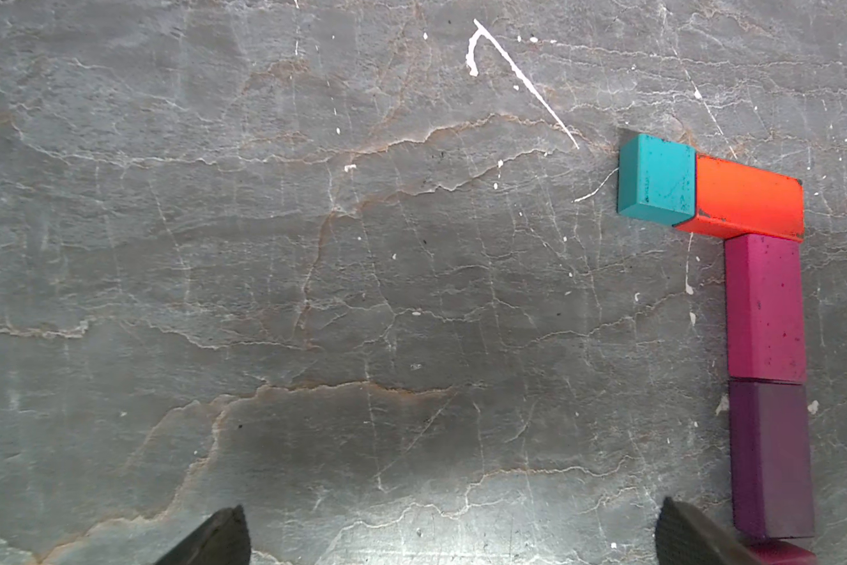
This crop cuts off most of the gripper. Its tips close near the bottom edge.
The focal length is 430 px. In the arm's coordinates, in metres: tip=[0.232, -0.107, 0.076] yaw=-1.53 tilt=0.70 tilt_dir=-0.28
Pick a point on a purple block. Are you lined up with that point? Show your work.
Purple block: pixel (771, 463)
Spot straight below the gripper: (407, 475)
Gap right in the picture ≈ 0.153 m
Gap up in the picture ≈ 0.000 m
Picture right, in the arm's axes = (cos(yaw), sin(yaw)) = (cos(-1.53), sin(-1.53)) = (0.041, -0.999)
Picture up, in the arm's axes = (-sin(yaw), cos(yaw)) = (0.999, 0.041)
Move = gap right · picture right + gap up · picture up = 0.153 · (0.041, -0.999) + 0.000 · (0.999, 0.041) = (0.006, -0.153) m
Target = tip + move = (0.232, -0.107) + (0.006, -0.153) = (0.238, -0.260) m
Distance to move = √(0.006² + (-0.153)²) = 0.153 m
Lined up (within 0.02 m)? 0.153 ≥ 0.02, so no
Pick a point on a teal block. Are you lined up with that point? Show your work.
Teal block: pixel (656, 172)
Spot straight below the gripper: (407, 475)
Gap right in the picture ≈ 0.104 m
Gap up in the picture ≈ 0.114 m
Picture right, in the arm's axes = (cos(yaw), sin(yaw)) = (cos(-1.53), sin(-1.53)) = (0.041, -0.999)
Picture up, in the arm's axes = (-sin(yaw), cos(yaw)) = (0.999, 0.041)
Move = gap right · picture right + gap up · picture up = 0.104 · (0.041, -0.999) + 0.114 · (0.999, 0.041) = (0.118, -0.099) m
Target = tip + move = (0.232, -0.107) + (0.118, -0.099) = (0.350, -0.206) m
Distance to move = √(0.118² + (-0.099)²) = 0.154 m
Lined up (within 0.02 m)? 0.154 ≥ 0.02, so no
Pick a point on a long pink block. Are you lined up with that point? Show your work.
Long pink block: pixel (763, 260)
Spot straight below the gripper: (407, 475)
Gap right in the picture ≈ 0.157 m
Gap up in the picture ≈ 0.082 m
Picture right, in the arm's axes = (cos(yaw), sin(yaw)) = (cos(-1.53), sin(-1.53)) = (0.041, -0.999)
Picture up, in the arm's axes = (-sin(yaw), cos(yaw)) = (0.999, 0.041)
Move = gap right · picture right + gap up · picture up = 0.157 · (0.041, -0.999) + 0.082 · (0.999, 0.041) = (0.088, -0.153) m
Target = tip + move = (0.232, -0.107) + (0.088, -0.153) = (0.320, -0.260) m
Distance to move = √(0.088² + (-0.153)²) = 0.177 m
Lined up (within 0.02 m)? 0.177 ≥ 0.02, so no
